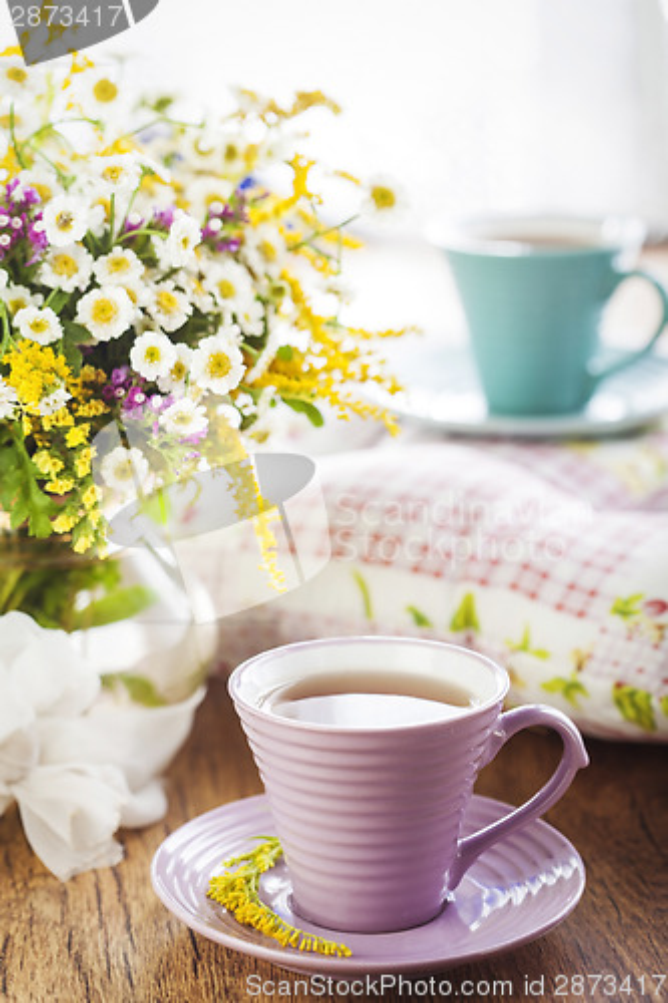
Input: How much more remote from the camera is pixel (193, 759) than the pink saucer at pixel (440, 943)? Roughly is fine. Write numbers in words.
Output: One hundred sixty-five millimetres.
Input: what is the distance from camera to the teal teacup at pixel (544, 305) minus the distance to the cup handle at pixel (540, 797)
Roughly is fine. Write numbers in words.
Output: Three hundred forty-six millimetres.
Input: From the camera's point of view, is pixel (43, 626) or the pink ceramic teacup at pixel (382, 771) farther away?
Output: Pixel (43, 626).
